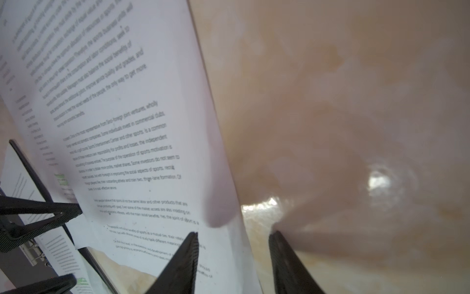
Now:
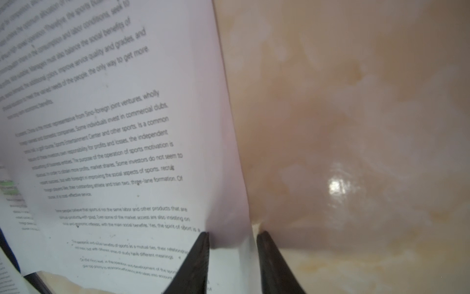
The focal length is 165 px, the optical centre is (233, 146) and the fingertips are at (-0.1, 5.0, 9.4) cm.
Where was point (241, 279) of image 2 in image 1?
[235, 272]
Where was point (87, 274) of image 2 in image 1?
[119, 253]
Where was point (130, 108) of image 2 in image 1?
[137, 116]
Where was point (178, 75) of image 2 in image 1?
[170, 86]
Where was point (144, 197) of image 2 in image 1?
[154, 192]
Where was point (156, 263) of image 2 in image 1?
[168, 249]
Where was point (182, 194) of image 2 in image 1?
[183, 191]
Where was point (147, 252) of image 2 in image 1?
[160, 239]
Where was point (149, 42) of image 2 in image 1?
[146, 60]
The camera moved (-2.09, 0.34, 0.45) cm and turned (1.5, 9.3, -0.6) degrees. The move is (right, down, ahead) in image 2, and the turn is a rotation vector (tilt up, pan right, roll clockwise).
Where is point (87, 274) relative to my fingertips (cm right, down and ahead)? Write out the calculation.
Match in image 1: (119, 253)
Lens distortion: small
With the camera's turn undone = (119, 253) rotated by (-1.5, -9.3, 0.6) degrees = (70, 274)
Parallax in x = 70 - 87 = -17 px
Pixels from centre = 70 - 233 = -163 px
Depth = (focal length × move right - pixels from centre × move ahead) / parallax = (165 × (-2.09) - (-163) × 0.45) / (-17) = (-344.85 - (-73.35)) / (-17) = -271.5 / (-17) = 16.0 cm
Right of the camera ≈ -14.3 cm
Down from the camera ≈ 11.6 cm
Offset = (right, down, depth) - fingertips = (-14.3, 11.6, 16.0) - (-0.1, 5.0, 9.4) = (-14.2, 6.6, 6.6) cm
Between the fingers? no
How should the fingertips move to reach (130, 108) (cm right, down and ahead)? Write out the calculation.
Match in image 1: (137, 116)
Lens distortion: small
With the camera's turn undone = (137, 116) rotated by (-1.5, -9.3, 0.6) degrees = (98, 116)
Parallax in x = 98 - 130 = -32 px
Pixels from centre = 98 - 233 = -135 px
Depth = (focal length × move right - pixels from centre × move ahead) / parallax = (165 × (-2.09) - (-135) × 0.45) / (-32) = (-344.85 - (-60.75)) / (-32) = -284.1 / (-32) = 8.9 cm
Right of the camera ≈ -5.6 cm
Down from the camera ≈ -1.9 cm
Offset = (right, down, depth) - fingertips = (-5.6, -1.9, 8.9) - (-0.1, 5.0, 9.4) = (-5.5, -6.9, -0.5) cm
Between the fingers? no
